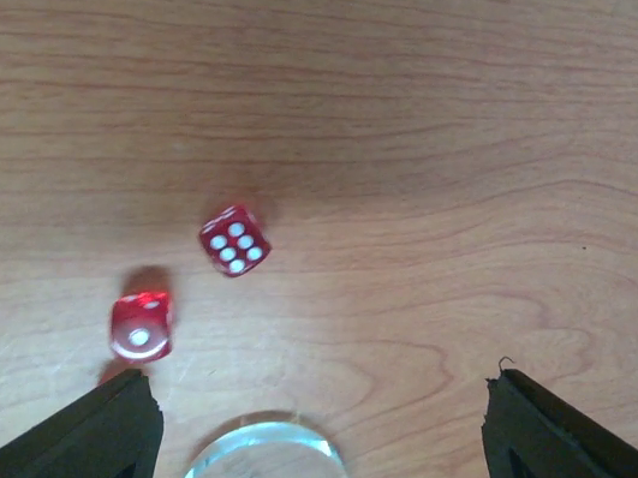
Depth to the point at (333,89), please. -> around 139 millimeters
Looking at this photo, what's the depth of the red dice at (233,239)? -> around 128 millimeters
From where the camera is, is the point at (102,470) the more distant one compared to the point at (120,311)? Return a boolean. -> false
How far do you reckon the point at (429,309) is from the red dice at (233,239)? -> around 75 millimeters
The point at (566,189) and the point at (120,311): distance? -> around 150 millimeters
